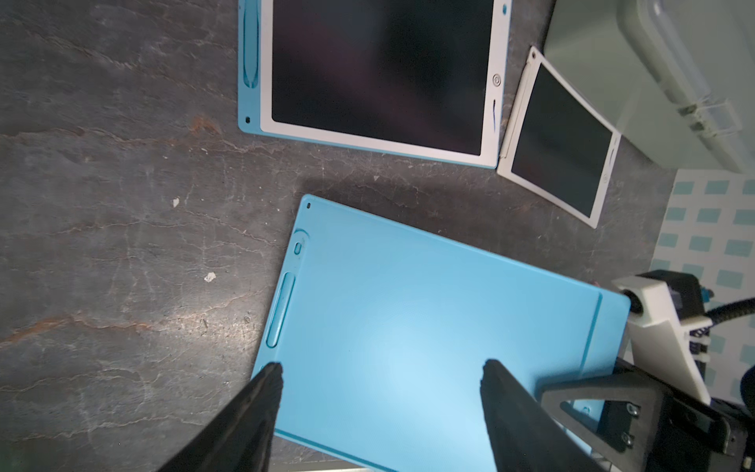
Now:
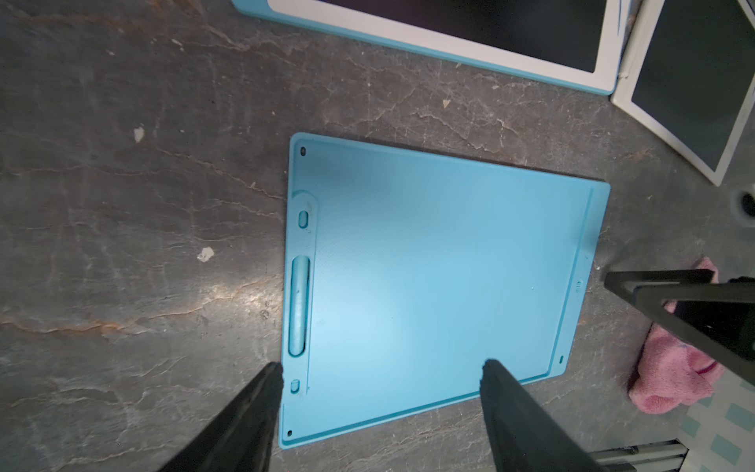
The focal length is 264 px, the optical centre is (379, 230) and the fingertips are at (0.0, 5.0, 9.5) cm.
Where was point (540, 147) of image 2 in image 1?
[447, 203]
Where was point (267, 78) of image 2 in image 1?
[257, 167]
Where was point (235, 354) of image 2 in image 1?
[224, 348]
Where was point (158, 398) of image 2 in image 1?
[168, 379]
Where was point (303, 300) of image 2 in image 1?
[284, 305]
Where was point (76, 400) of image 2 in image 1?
[112, 377]
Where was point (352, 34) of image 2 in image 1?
[312, 140]
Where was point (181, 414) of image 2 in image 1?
[182, 393]
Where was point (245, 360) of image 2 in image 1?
[231, 353]
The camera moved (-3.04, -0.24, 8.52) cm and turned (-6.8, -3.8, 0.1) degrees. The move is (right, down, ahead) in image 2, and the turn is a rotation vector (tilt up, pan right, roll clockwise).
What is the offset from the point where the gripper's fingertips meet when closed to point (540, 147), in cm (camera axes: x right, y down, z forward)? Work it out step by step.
In image 1: (447, 203)
Lens distortion: small
Without the rotation = (447, 203) rotated by (6.8, 3.8, -0.1) degrees = (468, 170)
Disparity in x = 468 − 540 = -72 px
Pixels from centre = 468 − 379 = 89 px
Depth = (focal length × move right − pixels from centre × move ahead) ÷ disparity = (264 × (-3.04) − 89 × 8.52) ÷ (-72) = (-802.56 − 758.28) ÷ (-72) = -1560.84 ÷ (-72) = 21.7 cm
Right of the camera ≈ 13.2 cm
Down from the camera ≈ -6.4 cm
Offset = (right, down, depth) − fingertips = (13.2, -6.4, 21.7) − (0.0, 5.0, 9.5) = (13.2, -11.4, 12.2) cm
Would closing now pinch that exact spot? no
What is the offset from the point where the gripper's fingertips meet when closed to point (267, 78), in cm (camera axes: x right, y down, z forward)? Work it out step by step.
In image 1: (257, 167)
Lens distortion: small
Without the rotation = (257, 167) rotated by (6.8, 3.8, -0.1) degrees = (274, 135)
Disparity in y = 135 − 78 = 57 px
Pixels from centre = 135 − 230 = -95 px
Depth = (focal length × move down − pixels from centre × move ahead) ÷ disparity = (264 × (-0.24) − (-95) × 8.52) ÷ 57 = (-63.36 − (-809.4)) ÷ 57 = 746.04 ÷ 57 = 13.1 cm
Right of the camera ≈ -5.6 cm
Down from the camera ≈ -7.1 cm
Offset = (right, down, depth) − fingertips = (-5.6, -7.1, 13.1) − (0.0, 5.0, 9.5) = (-5.6, -12.1, 3.6) cm
Would closing now pinch that exact spot? no
